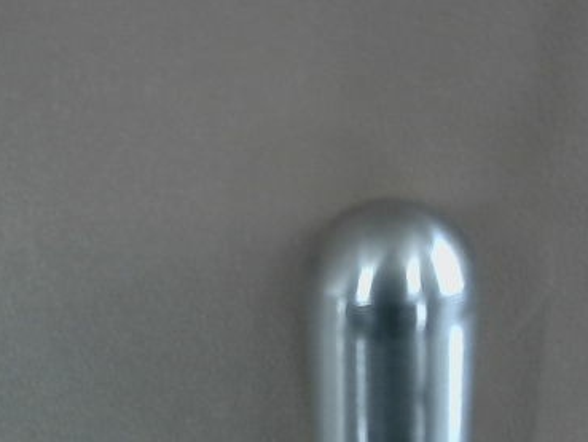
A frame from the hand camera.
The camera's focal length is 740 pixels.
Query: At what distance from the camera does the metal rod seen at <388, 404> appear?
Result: 4.5 in
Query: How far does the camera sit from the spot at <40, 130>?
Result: 4.2 in
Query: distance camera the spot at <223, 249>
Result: 4.6 in
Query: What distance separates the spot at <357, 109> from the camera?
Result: 4.1 in
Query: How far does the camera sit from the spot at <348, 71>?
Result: 4.0 in
